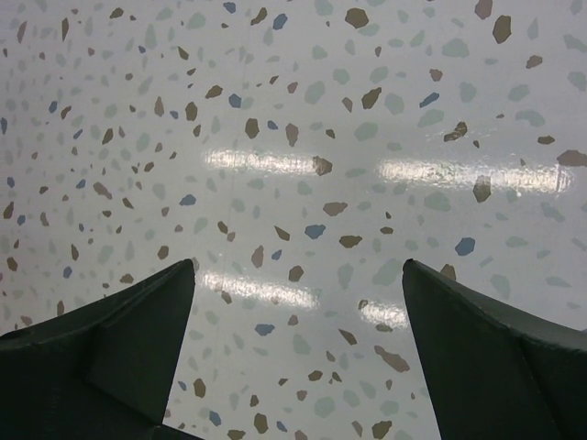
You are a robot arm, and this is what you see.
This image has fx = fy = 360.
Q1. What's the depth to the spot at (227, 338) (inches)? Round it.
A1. 14 in.

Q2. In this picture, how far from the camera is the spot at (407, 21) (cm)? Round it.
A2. 29 cm.

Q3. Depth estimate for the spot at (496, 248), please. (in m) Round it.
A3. 0.27 m.

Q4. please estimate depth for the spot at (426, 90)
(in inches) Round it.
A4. 11 in.

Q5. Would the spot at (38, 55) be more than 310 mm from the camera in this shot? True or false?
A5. True.

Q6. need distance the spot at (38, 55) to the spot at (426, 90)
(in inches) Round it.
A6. 18 in.

